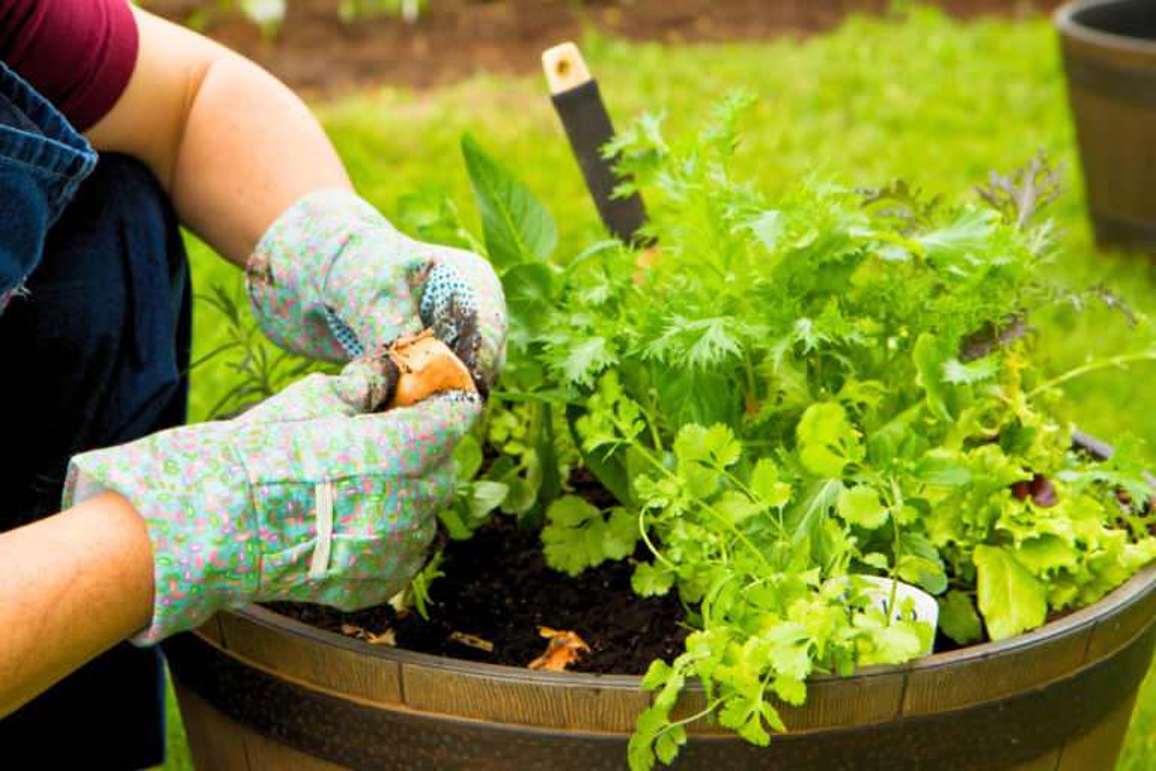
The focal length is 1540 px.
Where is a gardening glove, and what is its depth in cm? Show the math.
Pixel: (288, 496)
Endpoints: (65, 505), (480, 411)
Size in pixels = sqrt((480 - 65)^2 + (505 - 411)^2) = 426 px
Actual size ≈ 19.5 cm
Depth = focal length * actual size / size in pixels = 1540 * 19.5 / 426 = 70.5 cm
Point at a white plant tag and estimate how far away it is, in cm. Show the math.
Pixel: (900, 595)
Endpoints: (860, 577), (938, 616)
Size in pixels = sqrt((938 - 860)^2 + (616 - 577)^2) = 87 px
Actual size ≈ 4.5 cm
Depth = focal length * actual size / size in pixels = 1540 * 4.5 / 87 = 79.7 cm
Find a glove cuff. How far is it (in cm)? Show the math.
Pixel: (182, 520)
Endpoints: (145, 438), (223, 607)
Size in pixels = sqrt((223 - 145)^2 + (607 - 438)^2) = 186 px
Actual size ≈ 8.3 cm
Depth = focal length * actual size / size in pixels = 1540 * 8.3 / 186 = 68.7 cm
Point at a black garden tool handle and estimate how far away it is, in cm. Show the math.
Pixel: (590, 137)
Endpoints: (556, 45), (629, 240)
Size in pixels = sqrt((629 - 556)^2 + (240 - 45)^2) = 208 px
Actual size ≈ 14.2 cm
Depth = focal length * actual size / size in pixels = 1540 * 14.2 / 208 = 105.1 cm
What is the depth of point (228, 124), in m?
0.920
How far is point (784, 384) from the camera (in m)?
0.840
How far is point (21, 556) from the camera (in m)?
0.665
